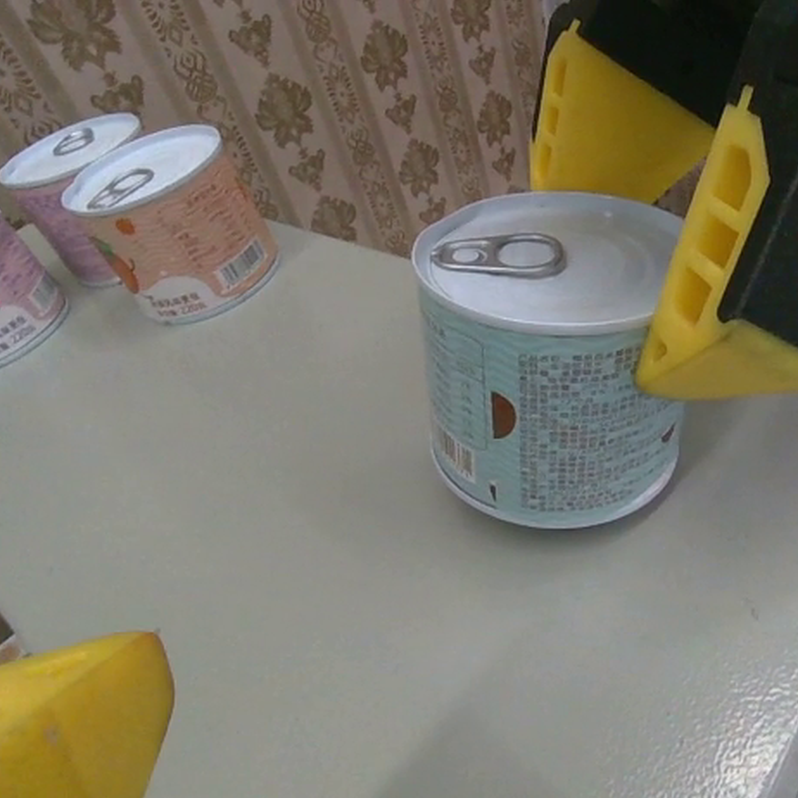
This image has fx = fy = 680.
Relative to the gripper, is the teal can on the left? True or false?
False.

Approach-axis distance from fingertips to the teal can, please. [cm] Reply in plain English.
7.0 centimetres.

